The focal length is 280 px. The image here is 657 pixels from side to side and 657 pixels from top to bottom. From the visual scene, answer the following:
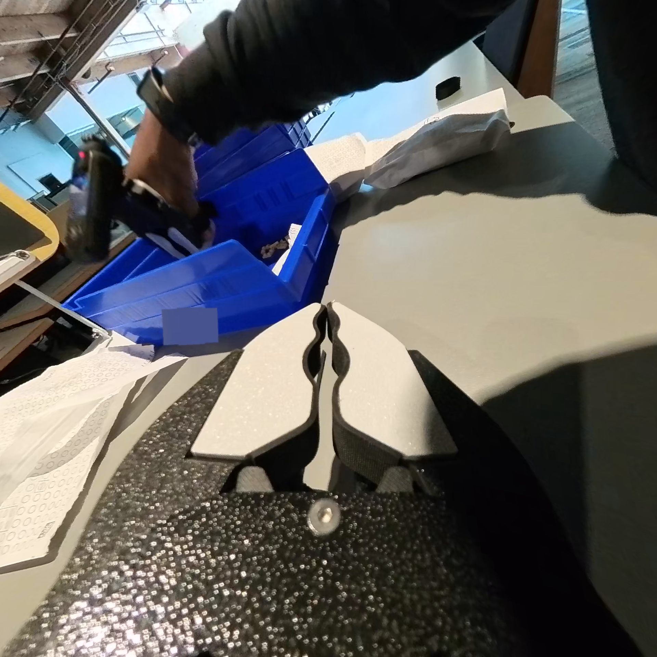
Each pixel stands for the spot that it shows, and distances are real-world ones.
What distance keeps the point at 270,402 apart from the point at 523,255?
23.1 centimetres

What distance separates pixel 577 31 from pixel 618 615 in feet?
15.85

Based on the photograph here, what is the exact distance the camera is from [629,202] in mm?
204

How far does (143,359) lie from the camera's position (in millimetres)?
355

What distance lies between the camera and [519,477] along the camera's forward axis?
59mm

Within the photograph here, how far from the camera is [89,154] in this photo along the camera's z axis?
27.7 cm

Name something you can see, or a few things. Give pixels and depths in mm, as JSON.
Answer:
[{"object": "grey table", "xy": [462, 266], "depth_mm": 234}, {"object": "bin", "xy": [248, 284], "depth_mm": 246}, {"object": "dark sleeve", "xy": [320, 53], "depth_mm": 253}]

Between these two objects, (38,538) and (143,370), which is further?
(143,370)

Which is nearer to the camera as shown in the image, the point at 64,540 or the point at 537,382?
the point at 537,382

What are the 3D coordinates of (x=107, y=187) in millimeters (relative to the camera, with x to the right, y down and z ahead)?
(-231, -148, 288)

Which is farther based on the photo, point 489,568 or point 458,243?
point 458,243

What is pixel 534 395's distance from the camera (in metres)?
0.15

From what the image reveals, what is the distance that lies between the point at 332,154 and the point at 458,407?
0.48 meters

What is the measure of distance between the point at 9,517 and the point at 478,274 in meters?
0.45

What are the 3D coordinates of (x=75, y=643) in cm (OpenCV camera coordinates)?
(-3.3, 4.2, 3.6)

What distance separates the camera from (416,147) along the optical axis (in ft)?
1.19

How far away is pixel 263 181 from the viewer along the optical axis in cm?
37.5

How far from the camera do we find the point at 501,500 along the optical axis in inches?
2.17
